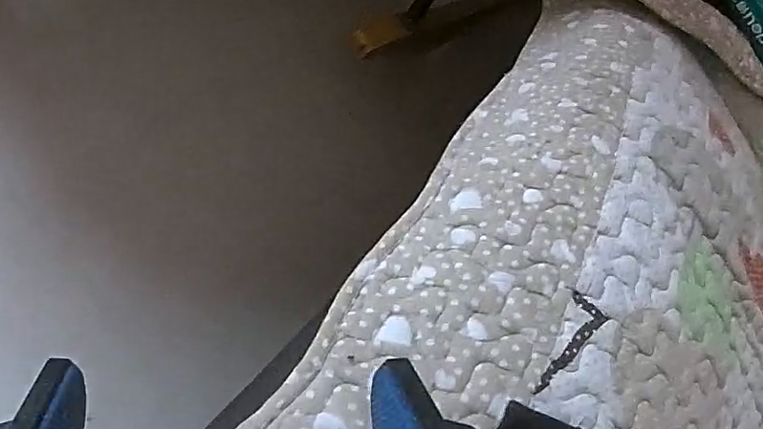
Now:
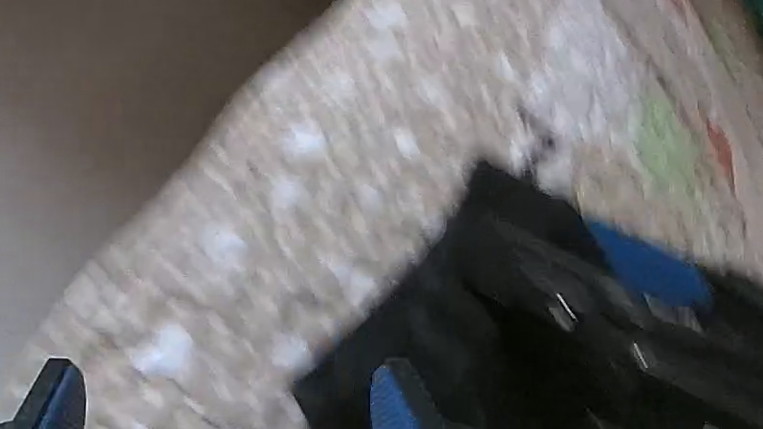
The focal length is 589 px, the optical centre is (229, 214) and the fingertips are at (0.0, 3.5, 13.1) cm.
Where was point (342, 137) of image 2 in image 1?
[423, 323]
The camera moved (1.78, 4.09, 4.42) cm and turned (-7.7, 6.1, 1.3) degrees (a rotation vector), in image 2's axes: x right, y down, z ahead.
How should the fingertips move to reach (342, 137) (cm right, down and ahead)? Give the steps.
Same point in image 1: (423, 323)
Lens distortion: too large to triangulate
Depth by eye ~ 20.8 cm
Right of the camera = (x - centre x) * depth / focal length = (342 - 229) * 20.8 / 589 = 4.0 cm
Down from the camera = (y - centre y) * depth / focal length = (137 - 214) * 20.8 / 589 = -2.7 cm
Offset = (right, down, depth) - fingertips = (4.0, -2.7, 20.8) - (0.0, 3.5, 13.1) = (4.0, -6.2, 7.7) cm
If I closed now, would that point be between the fingertips? no
